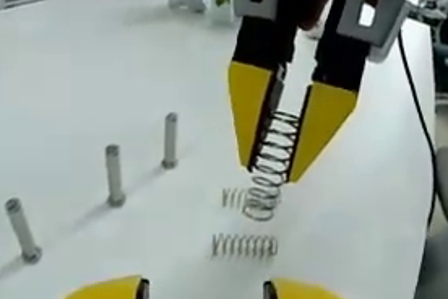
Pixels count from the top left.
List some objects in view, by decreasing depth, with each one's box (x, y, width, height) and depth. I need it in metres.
- grey metal peg: [162, 112, 17, 57]; 0.348 m
- grey metal peg: [106, 145, 19, 63]; 0.290 m

